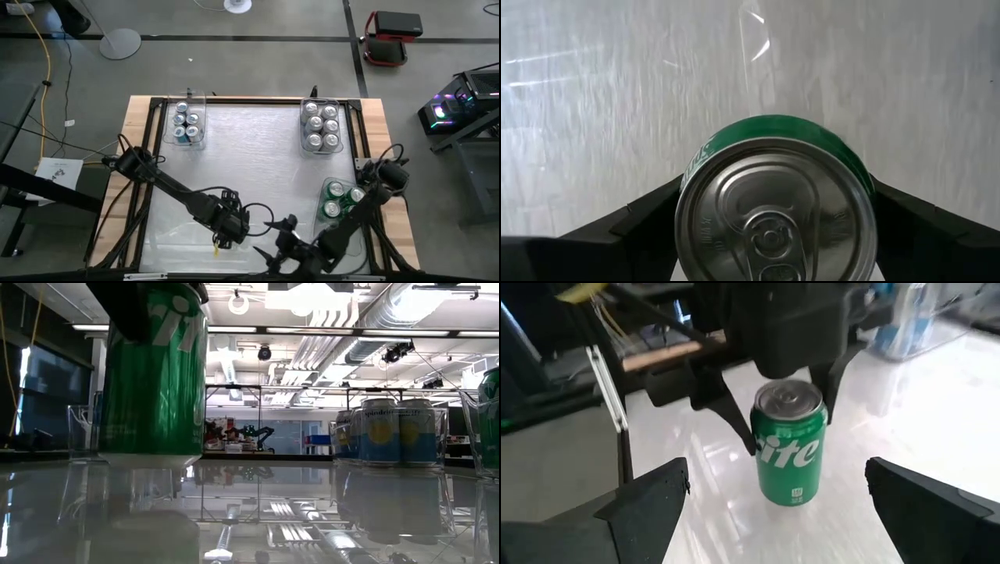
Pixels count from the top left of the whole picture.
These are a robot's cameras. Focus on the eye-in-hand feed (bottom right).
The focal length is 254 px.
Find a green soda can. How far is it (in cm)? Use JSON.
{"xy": [789, 458], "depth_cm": 20.5}
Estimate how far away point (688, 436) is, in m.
0.398
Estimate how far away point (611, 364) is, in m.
0.466
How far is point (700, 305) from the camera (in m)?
1.033
